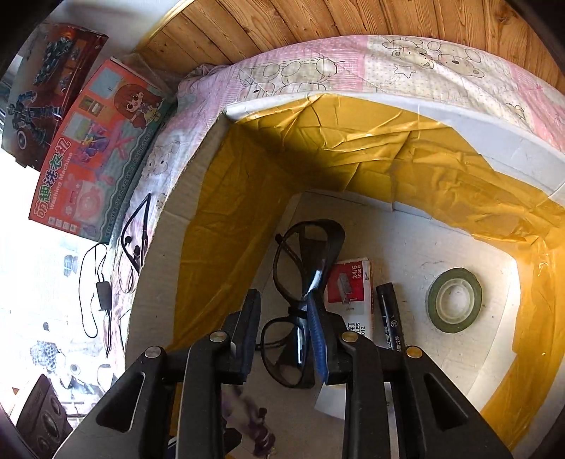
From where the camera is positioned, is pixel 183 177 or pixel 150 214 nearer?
pixel 183 177

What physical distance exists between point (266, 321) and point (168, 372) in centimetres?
12.5

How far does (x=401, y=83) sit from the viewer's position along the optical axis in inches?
7.30

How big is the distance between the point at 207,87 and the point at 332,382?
0.555 meters

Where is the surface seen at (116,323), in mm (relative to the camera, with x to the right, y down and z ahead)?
(-314, 157, 298)

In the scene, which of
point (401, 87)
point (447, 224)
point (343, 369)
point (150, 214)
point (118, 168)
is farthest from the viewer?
point (118, 168)

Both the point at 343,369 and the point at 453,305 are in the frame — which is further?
the point at 453,305

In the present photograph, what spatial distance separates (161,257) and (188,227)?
0.024m

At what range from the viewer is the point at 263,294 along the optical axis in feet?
0.615

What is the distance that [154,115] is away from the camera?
1.462 ft

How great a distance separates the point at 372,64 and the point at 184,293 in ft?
1.145

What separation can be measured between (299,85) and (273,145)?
197mm

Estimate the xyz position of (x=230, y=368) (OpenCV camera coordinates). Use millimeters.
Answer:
(-18, 44, 65)

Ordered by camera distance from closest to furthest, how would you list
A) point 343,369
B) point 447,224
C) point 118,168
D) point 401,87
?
point 343,369 → point 447,224 → point 401,87 → point 118,168

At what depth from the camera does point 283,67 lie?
284mm

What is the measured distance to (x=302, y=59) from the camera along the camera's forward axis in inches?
10.69

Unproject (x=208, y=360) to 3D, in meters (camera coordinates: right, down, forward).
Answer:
(-0.025, 0.041, 0.063)

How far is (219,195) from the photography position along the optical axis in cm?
13.2

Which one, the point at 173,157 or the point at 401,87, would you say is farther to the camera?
the point at 173,157

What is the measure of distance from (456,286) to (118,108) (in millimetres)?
701

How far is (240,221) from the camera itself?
15.6 cm

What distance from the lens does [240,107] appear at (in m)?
0.106

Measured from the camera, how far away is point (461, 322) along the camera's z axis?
0.113 metres
